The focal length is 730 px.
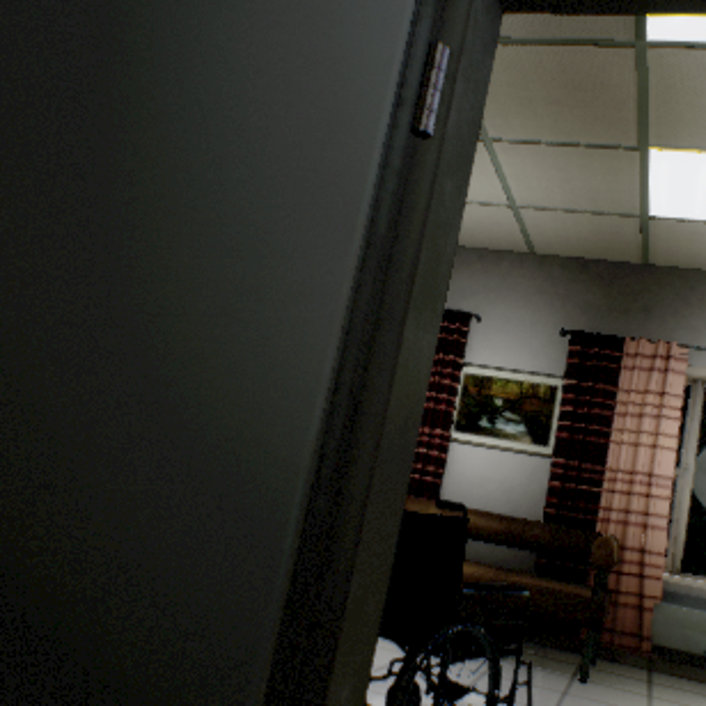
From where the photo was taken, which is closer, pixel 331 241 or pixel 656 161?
pixel 331 241

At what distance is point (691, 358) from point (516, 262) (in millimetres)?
1764

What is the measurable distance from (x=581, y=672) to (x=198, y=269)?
432 cm

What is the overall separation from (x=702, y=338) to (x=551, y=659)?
2851mm

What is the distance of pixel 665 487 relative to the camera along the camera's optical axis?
5462 millimetres

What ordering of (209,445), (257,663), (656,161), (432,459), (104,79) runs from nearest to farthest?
(257,663), (209,445), (104,79), (656,161), (432,459)

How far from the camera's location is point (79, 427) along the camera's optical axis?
1266 millimetres

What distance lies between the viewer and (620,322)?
6034 millimetres

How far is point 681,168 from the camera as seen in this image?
14.4 ft

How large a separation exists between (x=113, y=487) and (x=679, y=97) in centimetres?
360

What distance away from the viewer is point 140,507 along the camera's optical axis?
123 cm

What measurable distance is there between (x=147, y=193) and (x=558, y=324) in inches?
211

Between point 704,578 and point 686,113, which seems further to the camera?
point 704,578

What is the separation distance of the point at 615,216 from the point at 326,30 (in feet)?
14.6

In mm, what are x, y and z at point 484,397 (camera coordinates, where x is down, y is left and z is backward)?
(399, -1182, -6331)

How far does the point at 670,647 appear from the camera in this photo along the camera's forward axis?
5.18 metres

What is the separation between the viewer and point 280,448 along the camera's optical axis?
1.22 metres

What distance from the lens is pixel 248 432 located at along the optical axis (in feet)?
4.04

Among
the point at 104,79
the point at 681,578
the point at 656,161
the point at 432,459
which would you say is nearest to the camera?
the point at 104,79

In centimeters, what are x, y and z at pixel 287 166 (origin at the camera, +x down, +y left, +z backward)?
(-32, 10, -131)

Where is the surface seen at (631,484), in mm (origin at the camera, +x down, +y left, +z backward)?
(1057, -2229, -5534)

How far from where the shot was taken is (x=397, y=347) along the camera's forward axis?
4.31 feet

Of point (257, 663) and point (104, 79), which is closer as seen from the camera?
point (257, 663)
